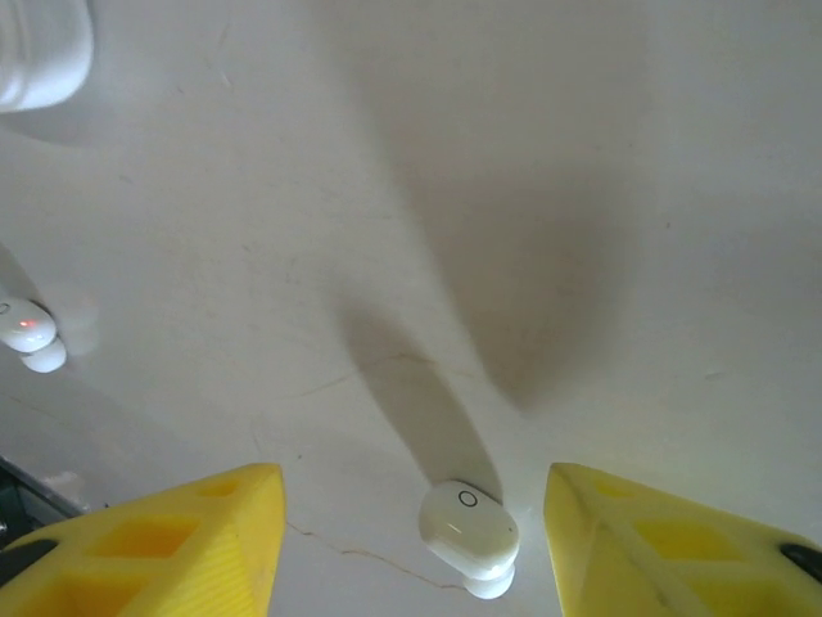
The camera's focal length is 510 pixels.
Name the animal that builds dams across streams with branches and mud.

The beaver builds dams across streams.

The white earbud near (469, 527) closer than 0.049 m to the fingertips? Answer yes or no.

Yes

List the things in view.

Two white earbuds, two yellow gripper fingers, part of a rounded white object and a dark object at the lower left edge are in view on a pale surface.

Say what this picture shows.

Two white earbuds lie on a pale, marked surface, with a yellow gripper's fingers reaching in from the bottom of the view.

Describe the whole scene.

A pale grey surface with thin cracks or scratches fills most of the view, crossed by soft shadows. One white earbud sits between two yellow gripper fingers at the bottom, and another with a small reddish light is at the left edge. Part of a rounded white object shows in the top left corner, and something dark is at the lower left edge.

